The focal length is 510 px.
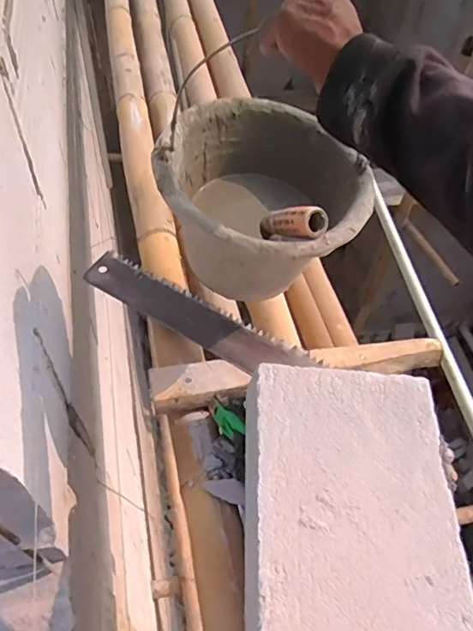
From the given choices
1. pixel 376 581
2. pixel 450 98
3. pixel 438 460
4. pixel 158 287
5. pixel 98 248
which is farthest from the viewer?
pixel 98 248

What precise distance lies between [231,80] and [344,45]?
3.026 feet

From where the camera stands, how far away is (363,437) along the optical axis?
52.0cm

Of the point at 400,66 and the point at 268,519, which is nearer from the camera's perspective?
the point at 400,66

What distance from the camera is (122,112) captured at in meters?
1.104

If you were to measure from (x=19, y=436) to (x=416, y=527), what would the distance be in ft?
1.262

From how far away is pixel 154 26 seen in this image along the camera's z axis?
1.364 metres

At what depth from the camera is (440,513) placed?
1.596 ft

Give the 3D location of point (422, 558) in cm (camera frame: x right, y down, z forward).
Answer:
(16.9, 22.1, 46.1)

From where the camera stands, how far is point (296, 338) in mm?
768

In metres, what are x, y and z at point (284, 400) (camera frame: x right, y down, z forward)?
(0.051, 0.089, 0.528)

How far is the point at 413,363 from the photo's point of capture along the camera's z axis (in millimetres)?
714

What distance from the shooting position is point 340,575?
44.3 cm

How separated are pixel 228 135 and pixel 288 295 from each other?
11.42 inches

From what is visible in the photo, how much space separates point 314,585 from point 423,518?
0.412 feet

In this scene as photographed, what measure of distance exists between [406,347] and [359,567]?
0.344m

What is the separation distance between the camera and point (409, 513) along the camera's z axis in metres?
0.481

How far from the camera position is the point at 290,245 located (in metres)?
0.502

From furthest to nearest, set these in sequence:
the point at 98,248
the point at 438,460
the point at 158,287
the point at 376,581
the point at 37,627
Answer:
the point at 98,248 > the point at 158,287 > the point at 37,627 > the point at 438,460 > the point at 376,581

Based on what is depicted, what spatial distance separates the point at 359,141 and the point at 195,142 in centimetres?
29.2

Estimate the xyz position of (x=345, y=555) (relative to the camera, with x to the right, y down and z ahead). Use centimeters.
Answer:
(9.8, 21.5, 45.2)

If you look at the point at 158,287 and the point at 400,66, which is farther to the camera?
the point at 158,287

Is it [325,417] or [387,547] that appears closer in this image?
[387,547]
